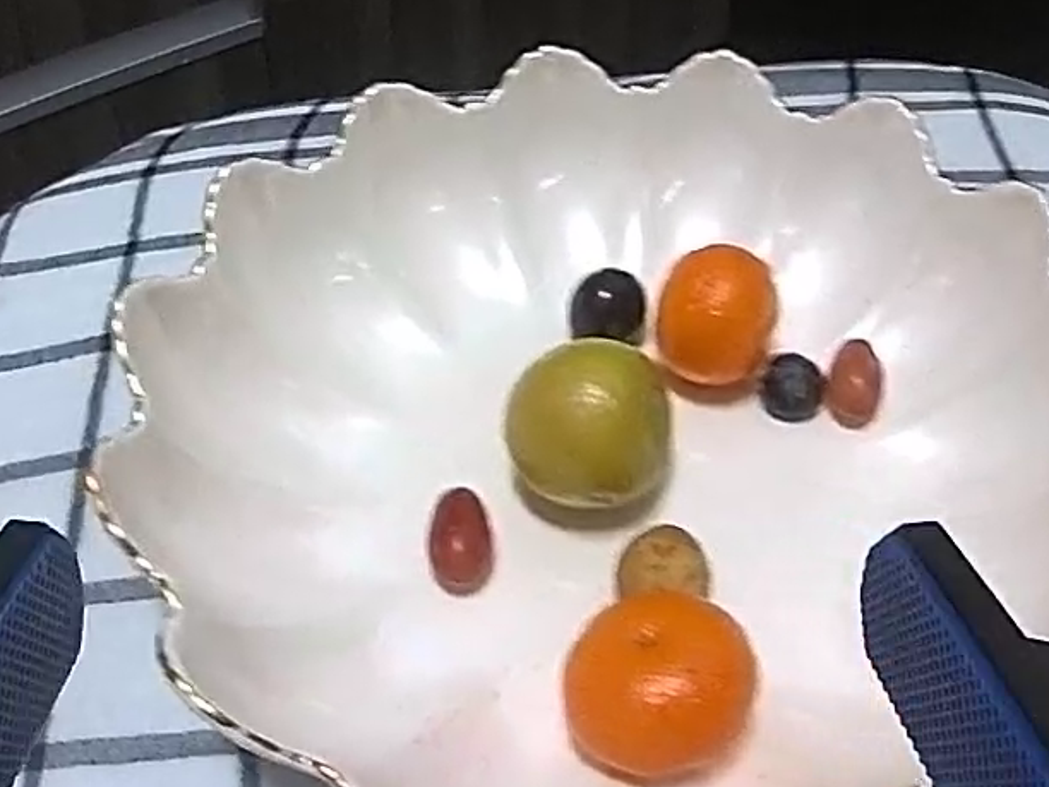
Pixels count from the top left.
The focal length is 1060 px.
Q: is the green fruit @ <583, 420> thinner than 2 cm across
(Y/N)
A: N.
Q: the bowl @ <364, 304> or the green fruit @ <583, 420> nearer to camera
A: The green fruit.
